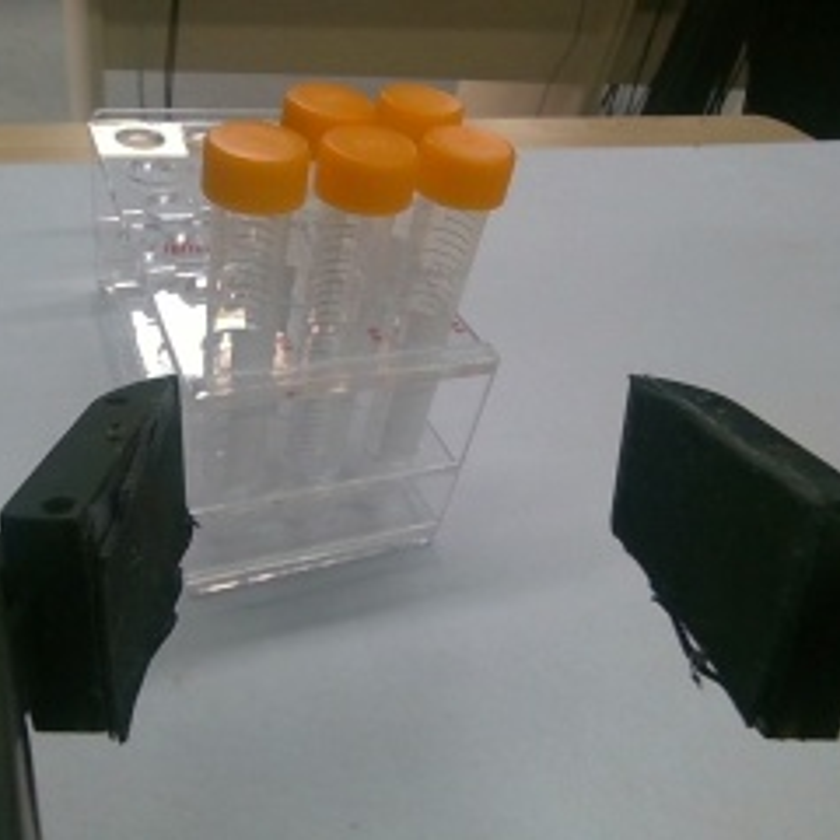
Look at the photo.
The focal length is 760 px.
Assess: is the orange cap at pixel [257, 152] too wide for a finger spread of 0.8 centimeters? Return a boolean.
True

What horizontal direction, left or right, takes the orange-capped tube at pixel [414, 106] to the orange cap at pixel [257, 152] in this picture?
Left.

